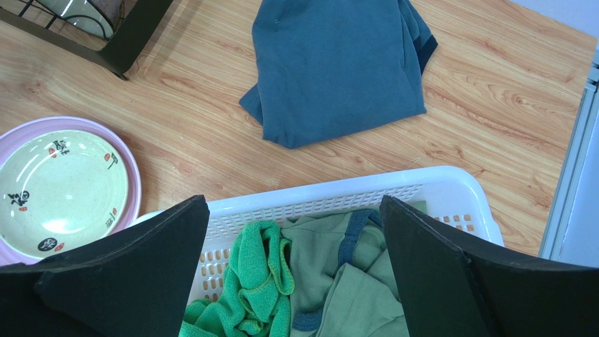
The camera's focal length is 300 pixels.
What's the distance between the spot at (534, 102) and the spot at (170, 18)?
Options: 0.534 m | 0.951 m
0.534 m
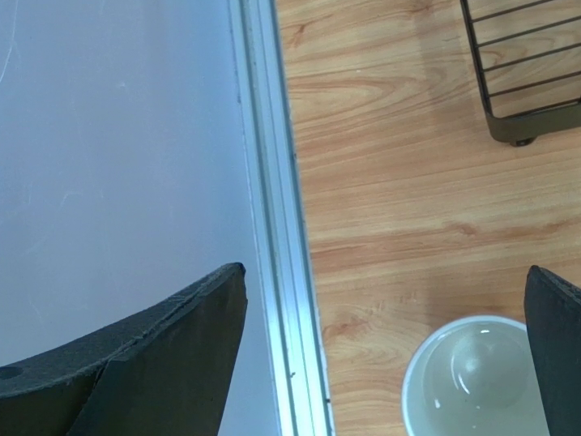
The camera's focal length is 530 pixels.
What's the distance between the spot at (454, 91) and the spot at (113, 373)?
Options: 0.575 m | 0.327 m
0.327 m
